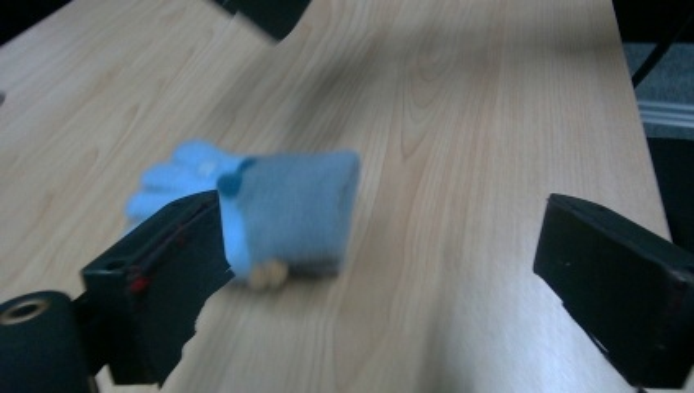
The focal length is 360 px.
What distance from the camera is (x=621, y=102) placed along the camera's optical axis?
21.5 centimetres

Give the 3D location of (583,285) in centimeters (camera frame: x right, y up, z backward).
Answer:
(5.3, -2.0, -7.9)

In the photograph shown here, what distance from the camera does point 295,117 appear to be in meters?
0.248

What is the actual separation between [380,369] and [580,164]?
151 millimetres

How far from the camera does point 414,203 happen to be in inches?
7.50

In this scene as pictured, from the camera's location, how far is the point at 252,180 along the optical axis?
171 mm

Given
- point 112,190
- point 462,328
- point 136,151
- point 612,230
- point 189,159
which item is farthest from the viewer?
point 136,151

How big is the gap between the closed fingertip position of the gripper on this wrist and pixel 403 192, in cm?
8.6

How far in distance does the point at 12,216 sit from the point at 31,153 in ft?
0.215

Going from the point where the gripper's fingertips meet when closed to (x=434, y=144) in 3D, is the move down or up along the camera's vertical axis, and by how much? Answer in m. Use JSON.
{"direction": "up", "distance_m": 0.039}

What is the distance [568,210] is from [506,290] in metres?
0.084

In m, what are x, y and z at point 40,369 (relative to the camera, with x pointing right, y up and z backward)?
(-0.042, -0.024, -0.048)

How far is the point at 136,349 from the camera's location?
63mm

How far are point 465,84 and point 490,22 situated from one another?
0.087m

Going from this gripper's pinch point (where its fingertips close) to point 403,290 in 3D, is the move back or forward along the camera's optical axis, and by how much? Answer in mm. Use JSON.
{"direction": "forward", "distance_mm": 49}

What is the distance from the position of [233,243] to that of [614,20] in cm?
31.6

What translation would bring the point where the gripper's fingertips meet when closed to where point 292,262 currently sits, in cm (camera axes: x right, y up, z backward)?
(-3.4, -2.2, -4.7)

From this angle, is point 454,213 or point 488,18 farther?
point 488,18

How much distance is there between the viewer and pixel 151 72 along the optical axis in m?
0.316

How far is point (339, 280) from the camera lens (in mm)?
169

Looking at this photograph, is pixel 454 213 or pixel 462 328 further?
pixel 454 213

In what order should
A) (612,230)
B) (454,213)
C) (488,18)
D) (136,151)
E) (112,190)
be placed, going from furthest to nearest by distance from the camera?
1. (488,18)
2. (136,151)
3. (112,190)
4. (454,213)
5. (612,230)

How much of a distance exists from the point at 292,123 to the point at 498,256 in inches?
6.11

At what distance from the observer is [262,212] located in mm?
162

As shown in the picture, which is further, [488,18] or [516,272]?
[488,18]

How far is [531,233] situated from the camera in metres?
0.171

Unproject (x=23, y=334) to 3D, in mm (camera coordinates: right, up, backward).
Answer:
(-46, -20, -51)
